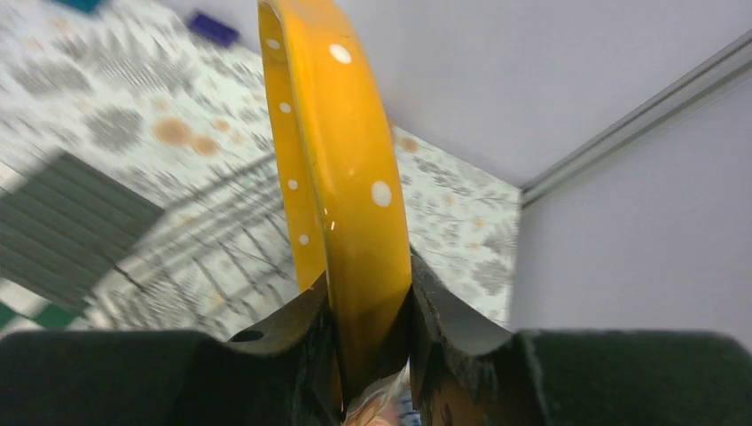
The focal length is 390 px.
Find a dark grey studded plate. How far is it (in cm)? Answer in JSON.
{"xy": [76, 219], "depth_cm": 38.0}
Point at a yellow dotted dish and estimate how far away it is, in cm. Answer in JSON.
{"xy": [330, 128], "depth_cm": 9.2}
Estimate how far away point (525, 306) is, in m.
0.56
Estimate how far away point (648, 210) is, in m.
0.43
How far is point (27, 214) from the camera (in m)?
0.37
